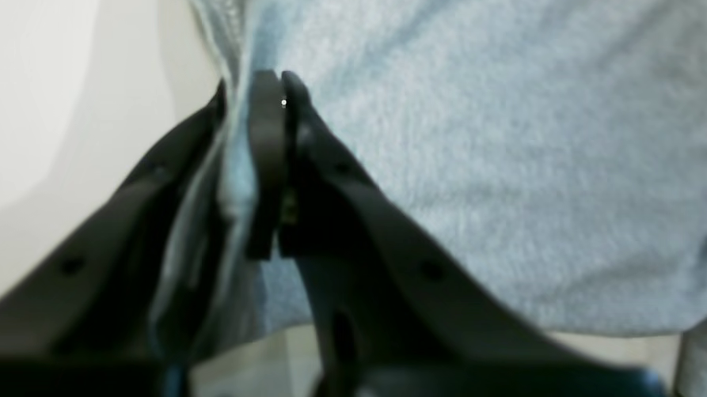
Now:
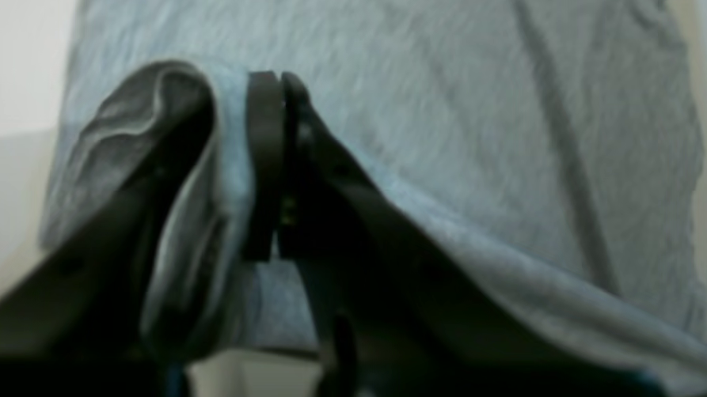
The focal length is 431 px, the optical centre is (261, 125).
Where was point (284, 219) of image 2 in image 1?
on the gripper
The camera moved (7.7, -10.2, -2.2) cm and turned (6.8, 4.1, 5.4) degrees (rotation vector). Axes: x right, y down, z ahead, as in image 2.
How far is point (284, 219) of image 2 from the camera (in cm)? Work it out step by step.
Same point in image 1: it moves with the camera, so can't triangulate
Depth ≈ 9.7 cm
